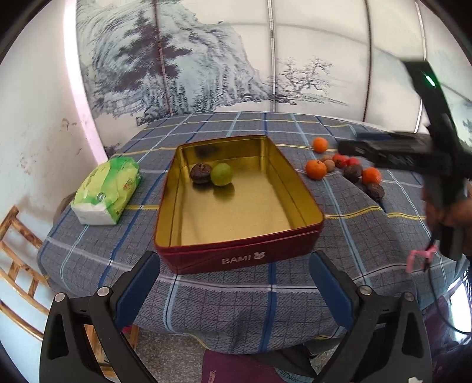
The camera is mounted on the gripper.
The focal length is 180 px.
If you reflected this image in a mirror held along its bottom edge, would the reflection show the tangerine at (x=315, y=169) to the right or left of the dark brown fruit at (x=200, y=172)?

right

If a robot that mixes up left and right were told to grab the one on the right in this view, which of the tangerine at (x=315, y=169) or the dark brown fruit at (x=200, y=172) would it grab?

the dark brown fruit

